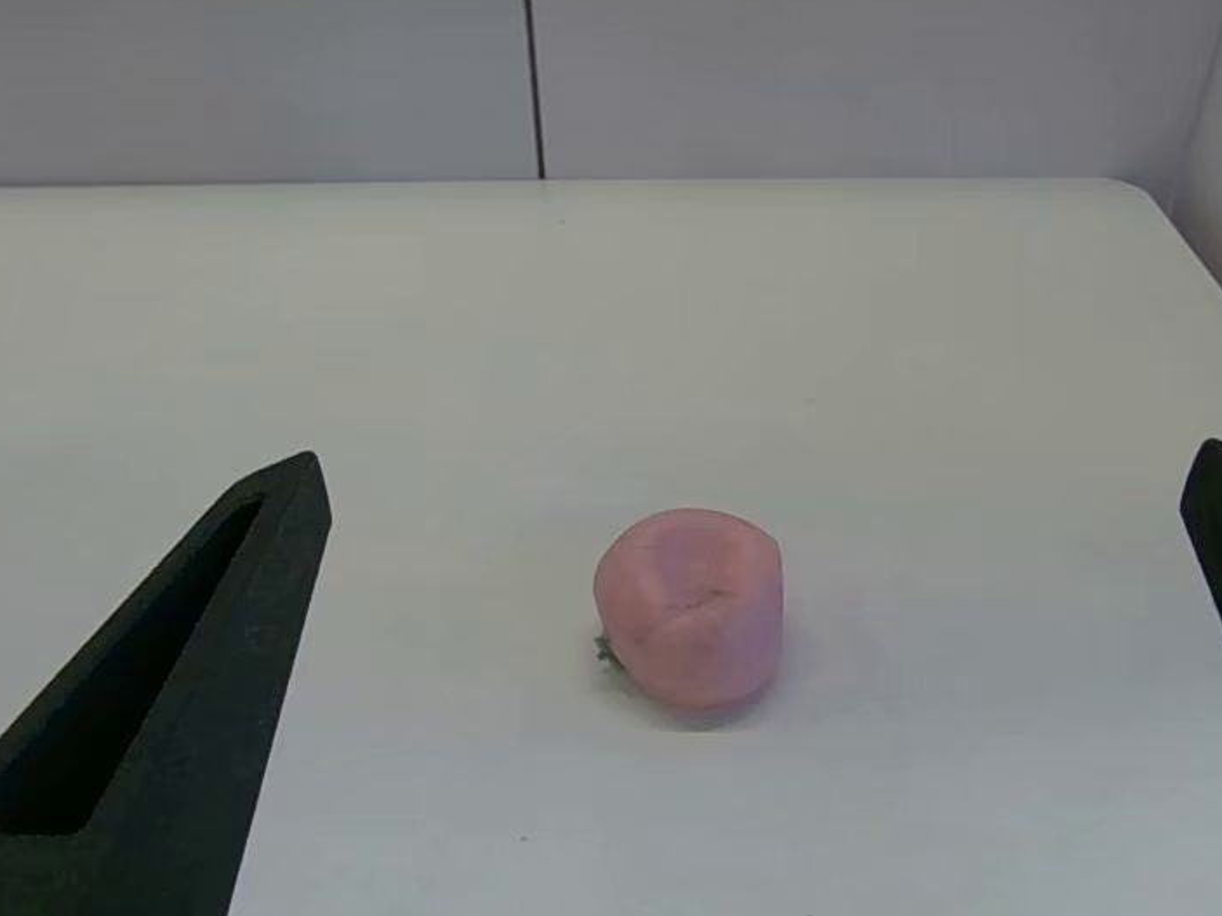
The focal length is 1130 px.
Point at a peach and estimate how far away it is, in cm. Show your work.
Pixel: (690, 564)
Endpoints: (687, 510), (687, 708)
Size in the image = 708 - 510 = 198 px
Physical size ≈ 6.3 cm
Depth = focal length * physical size / size in the image = 1130 * 6.3 / 198 = 36.0 cm
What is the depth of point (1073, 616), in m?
0.40
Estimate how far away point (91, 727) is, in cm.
8.5
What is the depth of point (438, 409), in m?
0.52
